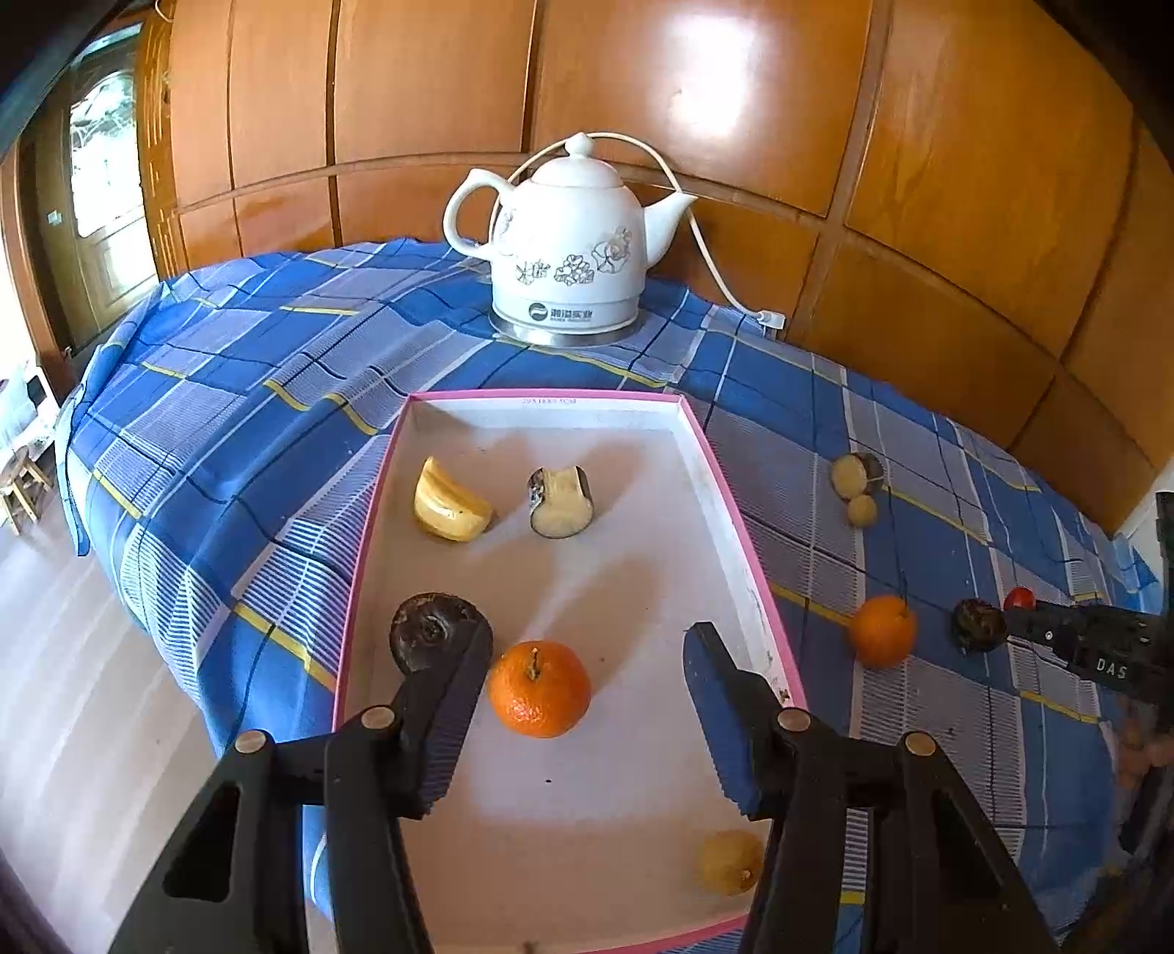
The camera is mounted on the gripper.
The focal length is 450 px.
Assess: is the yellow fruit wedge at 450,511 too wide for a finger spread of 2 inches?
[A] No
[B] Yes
A
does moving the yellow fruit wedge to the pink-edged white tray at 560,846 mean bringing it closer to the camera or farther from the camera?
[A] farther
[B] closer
B
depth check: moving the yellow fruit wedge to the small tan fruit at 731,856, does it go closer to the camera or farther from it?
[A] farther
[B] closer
B
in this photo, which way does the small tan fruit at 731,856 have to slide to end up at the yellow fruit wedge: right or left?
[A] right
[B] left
B
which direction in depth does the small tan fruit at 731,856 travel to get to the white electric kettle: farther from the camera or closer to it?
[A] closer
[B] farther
B
